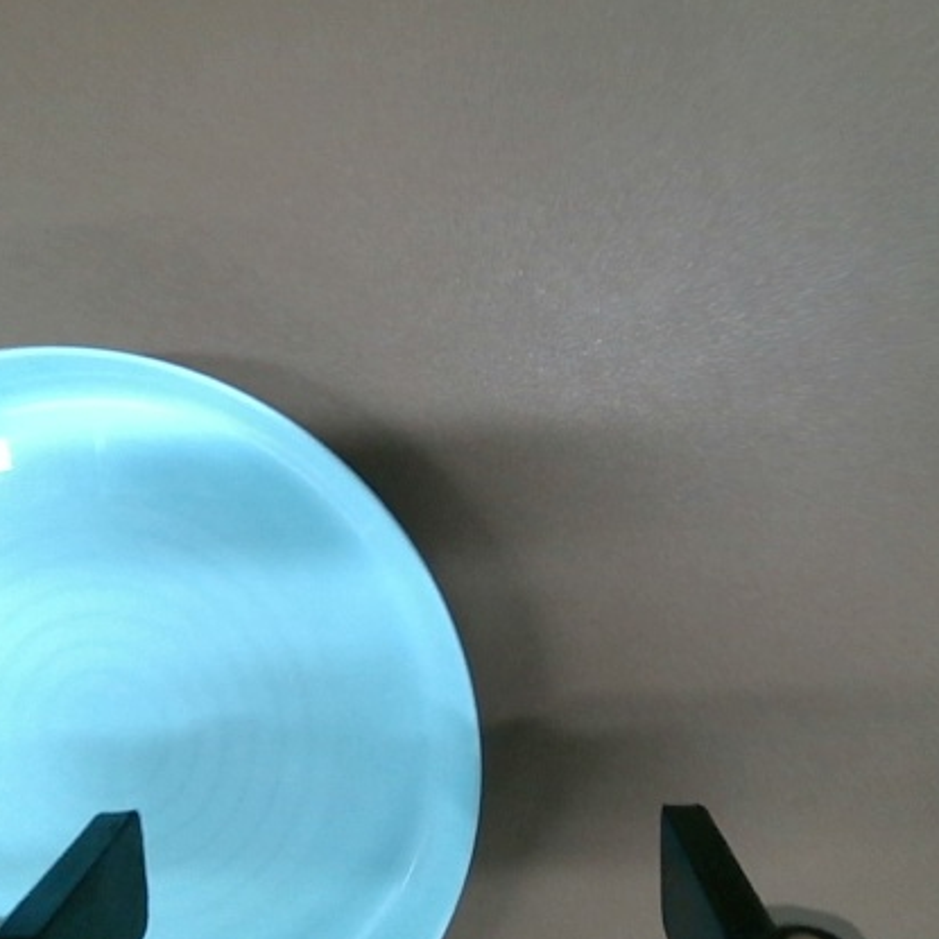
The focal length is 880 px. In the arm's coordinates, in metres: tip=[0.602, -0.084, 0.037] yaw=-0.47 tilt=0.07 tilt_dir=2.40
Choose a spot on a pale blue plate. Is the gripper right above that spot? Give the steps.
Pale blue plate: at (50, 587)
Going straight down, the gripper lands at: (425, 740)
Error right in the image: about -0.091 m
Error up in the image: about 0.037 m
Image right, in the arm's axes = (cos(yaw), sin(yaw)) = (cos(-0.47), sin(-0.47)) = (0.892, -0.453)
Image up, in the arm's axes = (-sin(yaw), cos(yaw)) = (0.453, 0.892)
Move = error right * image right + error up * image up = -0.091 * (0.892, -0.453) + 0.037 * (0.453, 0.892) = (-0.064, 0.074) m
New position = tip + move = (0.602, -0.084) + (-0.064, 0.074) = (0.538, -0.010) m
Length of the move = sqrt((-0.064)^2 + 0.074^2) = 0.098 m
Lined up (within 0.02 m)? 0.098 >= 0.02, so no
